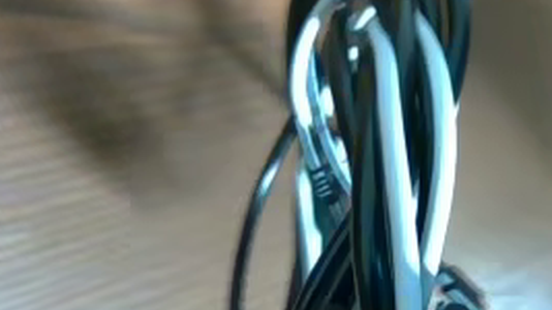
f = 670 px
which one is more distant the point at (50, 189) or the point at (548, 89) It's the point at (548, 89).
How far does the point at (548, 89) sit from the point at (83, 286)? I get 30.7 centimetres.
Find the depth of the point at (468, 75). I'd estimate 35.5 centimetres.
Less than 50 centimetres between the lens and the point at (19, 19)? yes
